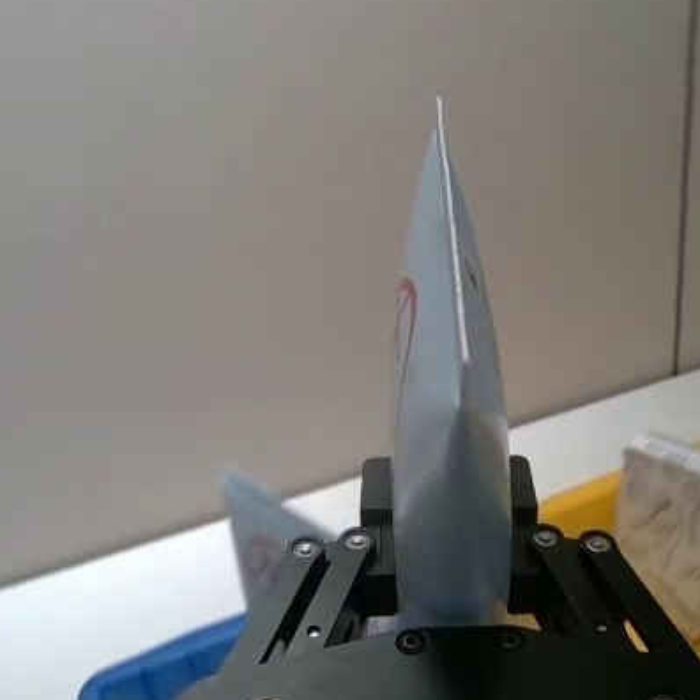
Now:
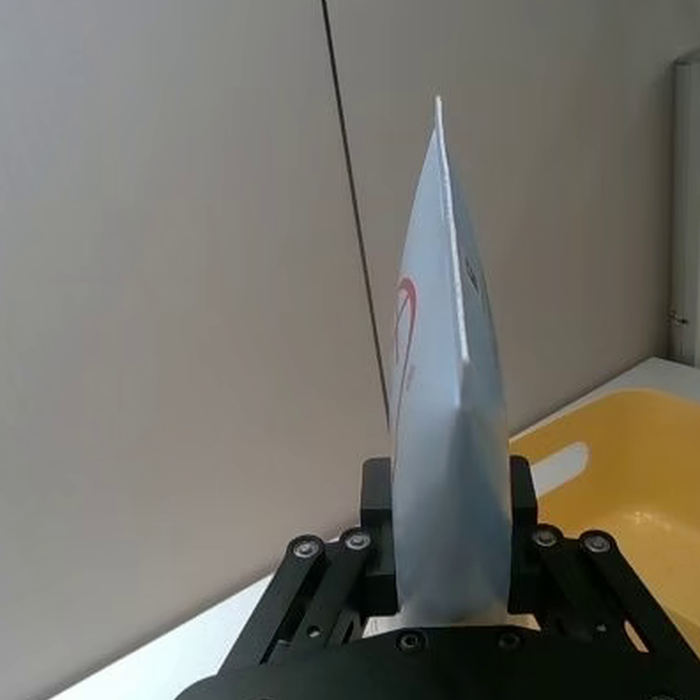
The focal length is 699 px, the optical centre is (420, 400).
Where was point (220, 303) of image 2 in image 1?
[553, 145]
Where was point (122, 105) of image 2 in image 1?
out of view
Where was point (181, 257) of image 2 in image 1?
[529, 95]
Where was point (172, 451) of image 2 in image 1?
[490, 281]
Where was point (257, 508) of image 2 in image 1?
[548, 352]
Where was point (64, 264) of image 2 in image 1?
[439, 89]
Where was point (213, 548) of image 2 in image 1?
[506, 381]
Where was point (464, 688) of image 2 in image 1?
on the gripper
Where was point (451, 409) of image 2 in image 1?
moved
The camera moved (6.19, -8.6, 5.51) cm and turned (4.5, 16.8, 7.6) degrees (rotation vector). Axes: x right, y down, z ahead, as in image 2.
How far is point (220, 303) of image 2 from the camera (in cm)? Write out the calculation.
In image 1: (553, 145)
Lens distortion: small
Without the rotation = (553, 145) rotated by (-4.5, -16.8, -7.6) degrees = (316, 206)
Shift in y = 206 - 303 = -97 px
Pixels from centre = 206 - 400 = -194 px
Depth = (focal length · move down - pixels from centre · move ahead) / shift = (699 · (-8.6) - (-194) · 5.51) / (-97) = (-6011.4 - (-1068.94)) / (-97) = -4942.46 / (-97) = 51.0 cm
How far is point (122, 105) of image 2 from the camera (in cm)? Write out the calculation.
In image 1: out of view, so can't triangulate
Depth by eye ≈ 42.0 cm
